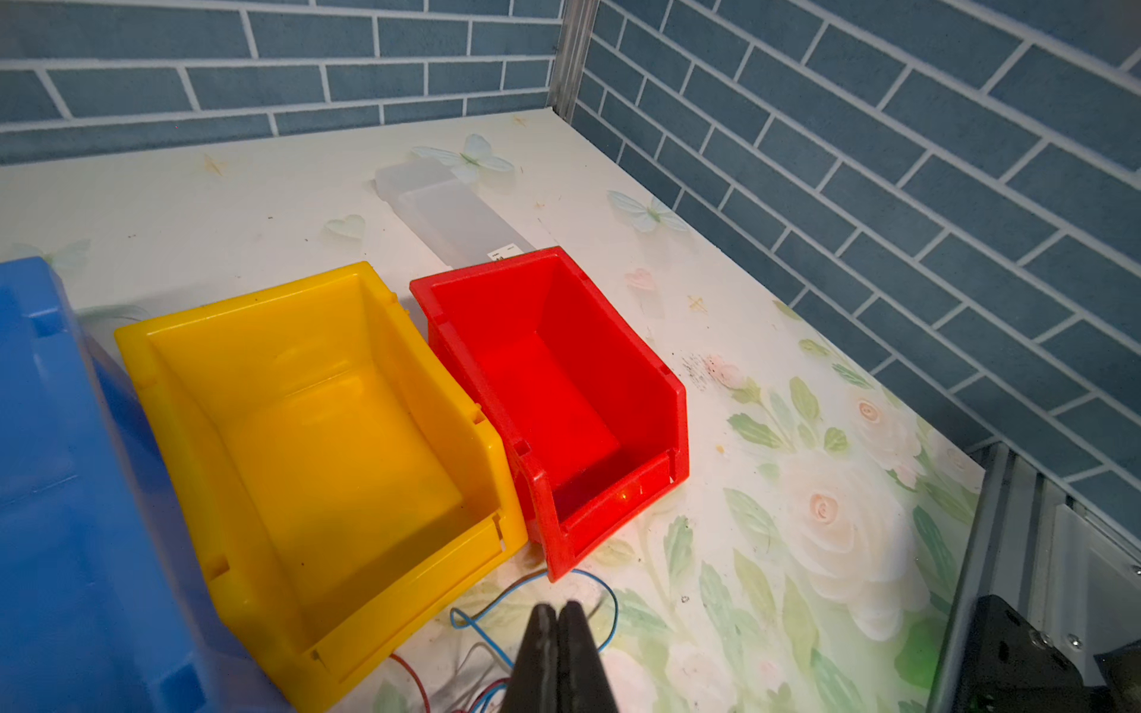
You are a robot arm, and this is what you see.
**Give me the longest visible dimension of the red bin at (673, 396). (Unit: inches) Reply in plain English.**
The longest visible dimension of the red bin at (673, 396) is 7.0 inches.

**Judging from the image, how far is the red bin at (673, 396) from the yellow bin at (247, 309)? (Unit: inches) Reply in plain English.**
The straight-line distance between the red bin at (673, 396) and the yellow bin at (247, 309) is 9.4 inches.

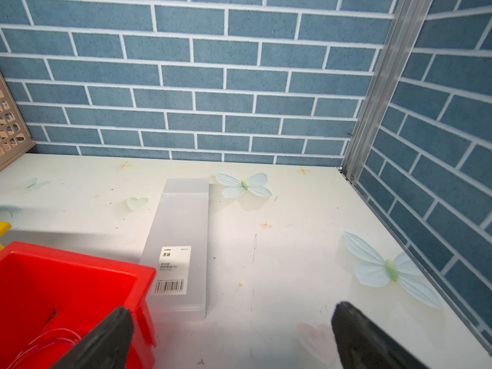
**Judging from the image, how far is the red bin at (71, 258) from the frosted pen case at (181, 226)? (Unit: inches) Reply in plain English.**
The straight-line distance between the red bin and the frosted pen case is 5.1 inches.

